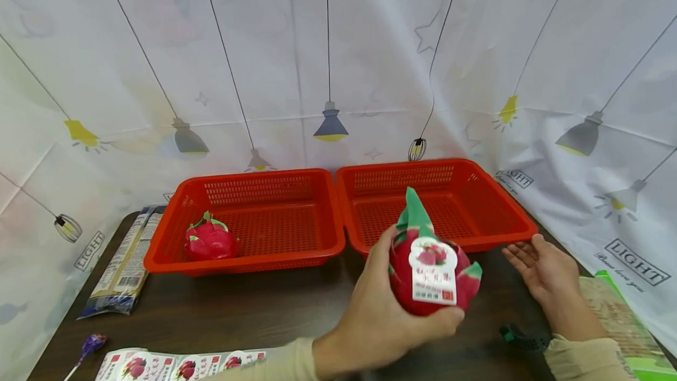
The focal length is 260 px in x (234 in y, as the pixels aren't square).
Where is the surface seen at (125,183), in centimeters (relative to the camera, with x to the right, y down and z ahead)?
(-52.5, -2.0, 63.2)

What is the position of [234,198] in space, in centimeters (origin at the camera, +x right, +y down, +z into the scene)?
(-26.7, 2.2, 66.7)

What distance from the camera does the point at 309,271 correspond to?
1.786 ft

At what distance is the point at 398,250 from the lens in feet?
0.97

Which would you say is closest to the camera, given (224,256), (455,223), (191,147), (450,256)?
(450,256)

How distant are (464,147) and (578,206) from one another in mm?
257

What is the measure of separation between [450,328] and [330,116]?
448 millimetres

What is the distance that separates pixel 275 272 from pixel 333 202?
0.668 ft

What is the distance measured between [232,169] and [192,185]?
10.1 cm

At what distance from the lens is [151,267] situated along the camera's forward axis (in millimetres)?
433

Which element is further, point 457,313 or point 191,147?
point 191,147

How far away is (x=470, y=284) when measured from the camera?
253mm

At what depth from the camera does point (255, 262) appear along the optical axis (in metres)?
0.45

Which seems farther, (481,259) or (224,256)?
(481,259)

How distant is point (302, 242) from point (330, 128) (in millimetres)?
285

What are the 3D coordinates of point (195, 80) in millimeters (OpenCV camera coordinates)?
(-257, -218, 466)

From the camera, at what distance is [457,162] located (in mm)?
647

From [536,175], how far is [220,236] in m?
0.74

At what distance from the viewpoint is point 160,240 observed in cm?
49.1

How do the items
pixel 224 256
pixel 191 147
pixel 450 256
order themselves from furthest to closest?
pixel 191 147 → pixel 224 256 → pixel 450 256

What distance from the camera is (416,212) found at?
34.2cm

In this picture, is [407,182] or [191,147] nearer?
[191,147]

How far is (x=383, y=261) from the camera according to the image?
10.50 inches
